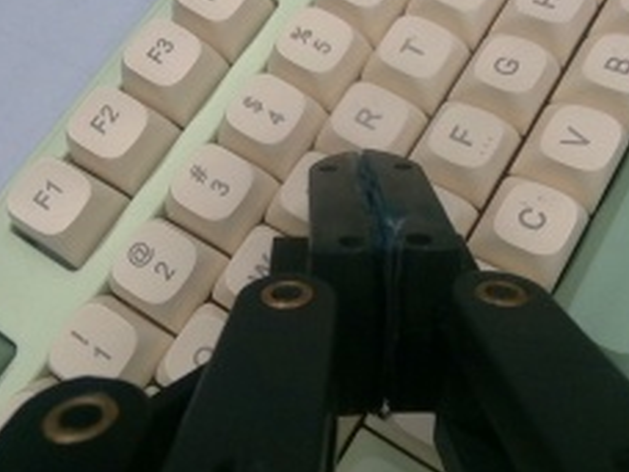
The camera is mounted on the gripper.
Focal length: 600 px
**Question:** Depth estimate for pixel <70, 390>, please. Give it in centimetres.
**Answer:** Maybe 6.6 centimetres.

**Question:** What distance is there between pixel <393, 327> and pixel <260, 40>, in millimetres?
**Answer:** Looks like 81 millimetres.

